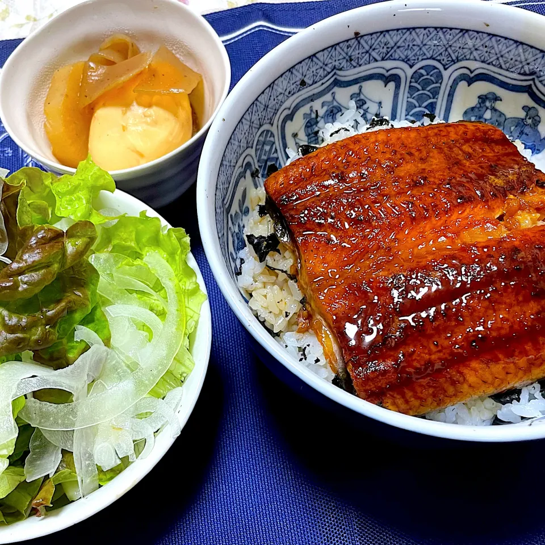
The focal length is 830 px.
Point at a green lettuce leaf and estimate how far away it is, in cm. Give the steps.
Position in the image: (175, 256)
Edge pixels: (133, 217), (189, 372)
Size in pixels = sqrt((189 - 133)^2 + (372 - 217)^2) = 165 px
Real size: about 6.5 cm
Depth = focal length * real size / size in pixels = 830 * 6.5 / 165 = 32.7 cm
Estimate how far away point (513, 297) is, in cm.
28.3
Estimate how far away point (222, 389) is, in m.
0.340
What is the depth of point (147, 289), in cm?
32.3
